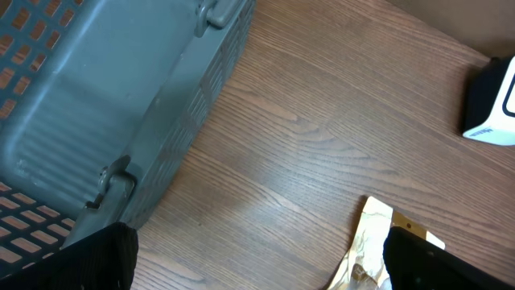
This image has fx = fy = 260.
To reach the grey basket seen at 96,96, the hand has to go left.
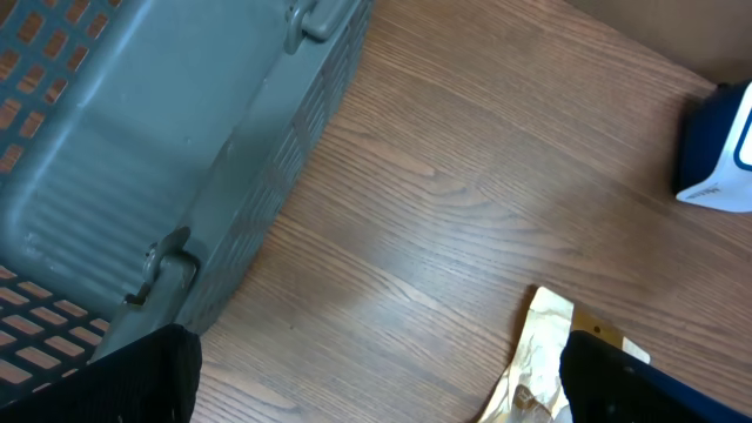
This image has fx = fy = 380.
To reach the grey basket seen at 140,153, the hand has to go left.
